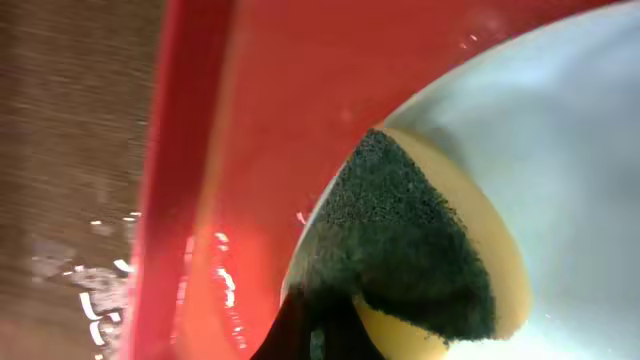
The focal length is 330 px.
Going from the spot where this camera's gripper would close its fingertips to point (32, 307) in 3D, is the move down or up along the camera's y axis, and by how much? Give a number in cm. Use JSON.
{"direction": "down", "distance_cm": 2.2}

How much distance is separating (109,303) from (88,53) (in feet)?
0.324

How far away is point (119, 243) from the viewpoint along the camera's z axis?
0.127m

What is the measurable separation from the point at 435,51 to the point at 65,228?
15.4 centimetres

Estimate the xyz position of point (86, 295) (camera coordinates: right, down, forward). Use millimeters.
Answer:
(-98, 48, 135)

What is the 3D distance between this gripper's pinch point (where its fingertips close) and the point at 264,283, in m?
0.030

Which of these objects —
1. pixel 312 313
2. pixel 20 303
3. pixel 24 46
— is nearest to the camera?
pixel 312 313

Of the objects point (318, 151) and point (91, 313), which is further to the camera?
point (91, 313)

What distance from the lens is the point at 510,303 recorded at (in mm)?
95

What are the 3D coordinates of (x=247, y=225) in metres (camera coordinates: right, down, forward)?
(-0.026, 0.016, 0.115)

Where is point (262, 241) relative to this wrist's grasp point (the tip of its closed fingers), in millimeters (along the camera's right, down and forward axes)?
(-20, -12, 19)

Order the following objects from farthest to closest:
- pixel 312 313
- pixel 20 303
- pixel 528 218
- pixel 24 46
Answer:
pixel 20 303
pixel 24 46
pixel 528 218
pixel 312 313

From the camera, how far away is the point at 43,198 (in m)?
0.131

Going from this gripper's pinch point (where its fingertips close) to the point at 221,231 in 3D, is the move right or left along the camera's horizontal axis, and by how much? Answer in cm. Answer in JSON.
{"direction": "left", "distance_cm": 3.5}

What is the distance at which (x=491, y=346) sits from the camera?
10.0cm

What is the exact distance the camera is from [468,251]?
89 millimetres

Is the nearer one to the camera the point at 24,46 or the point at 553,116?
the point at 553,116

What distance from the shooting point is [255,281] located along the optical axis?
118 millimetres

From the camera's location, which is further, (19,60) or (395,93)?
(19,60)

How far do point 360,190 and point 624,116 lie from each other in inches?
2.91

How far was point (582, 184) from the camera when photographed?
0.092 meters

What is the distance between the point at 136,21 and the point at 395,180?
10.4 centimetres

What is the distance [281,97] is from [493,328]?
95mm

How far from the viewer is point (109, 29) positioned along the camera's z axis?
0.114m

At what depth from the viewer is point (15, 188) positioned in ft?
0.436

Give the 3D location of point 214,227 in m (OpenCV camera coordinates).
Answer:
(-0.039, 0.017, 0.118)

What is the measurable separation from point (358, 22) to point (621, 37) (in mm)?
68
